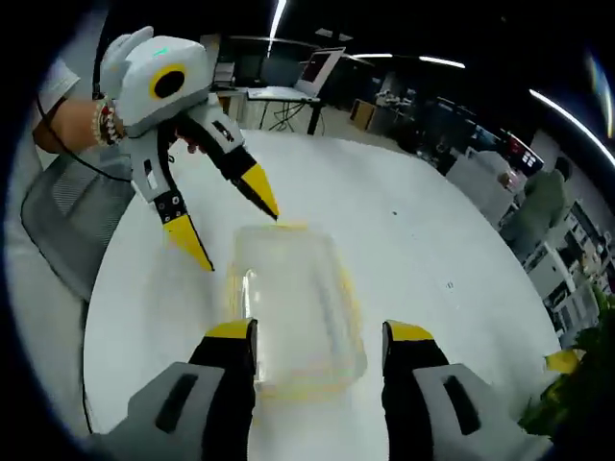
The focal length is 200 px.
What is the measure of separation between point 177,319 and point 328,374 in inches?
7.29

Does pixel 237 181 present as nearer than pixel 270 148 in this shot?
Yes

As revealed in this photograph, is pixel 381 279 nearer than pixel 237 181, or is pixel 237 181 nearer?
pixel 237 181

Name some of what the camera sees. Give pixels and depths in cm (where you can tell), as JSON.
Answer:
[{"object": "mesh chair", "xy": [67, 216]}, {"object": "container", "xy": [293, 307], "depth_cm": 23.9}]

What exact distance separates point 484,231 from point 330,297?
69.9 cm

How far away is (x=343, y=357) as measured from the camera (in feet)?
0.671

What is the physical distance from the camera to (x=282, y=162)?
1.689 feet

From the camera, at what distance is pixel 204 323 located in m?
0.193

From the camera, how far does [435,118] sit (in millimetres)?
3849

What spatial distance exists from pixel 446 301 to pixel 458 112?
5432 millimetres

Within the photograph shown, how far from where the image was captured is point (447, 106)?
11.495 ft

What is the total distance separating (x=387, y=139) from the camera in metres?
4.597

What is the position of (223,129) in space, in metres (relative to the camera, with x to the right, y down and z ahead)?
(-0.079, -0.090, 0.144)

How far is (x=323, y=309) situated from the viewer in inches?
9.72

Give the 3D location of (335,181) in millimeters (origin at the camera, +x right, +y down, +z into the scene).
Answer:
(52, -135, 505)

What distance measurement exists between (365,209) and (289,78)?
585.6 centimetres

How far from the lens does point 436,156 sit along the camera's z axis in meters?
4.087
